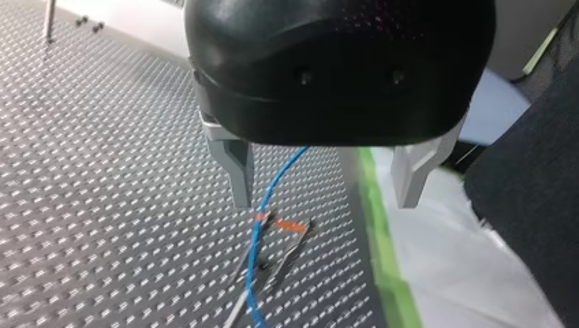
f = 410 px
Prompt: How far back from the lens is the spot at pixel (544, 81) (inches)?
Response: 45.3 inches

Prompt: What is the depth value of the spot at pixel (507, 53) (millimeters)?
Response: 1247 millimeters

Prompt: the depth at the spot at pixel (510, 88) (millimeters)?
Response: 1228 millimeters

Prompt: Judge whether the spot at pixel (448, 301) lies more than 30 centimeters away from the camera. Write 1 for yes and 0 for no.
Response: 1

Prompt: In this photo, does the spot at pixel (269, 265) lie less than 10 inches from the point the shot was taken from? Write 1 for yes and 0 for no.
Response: 0

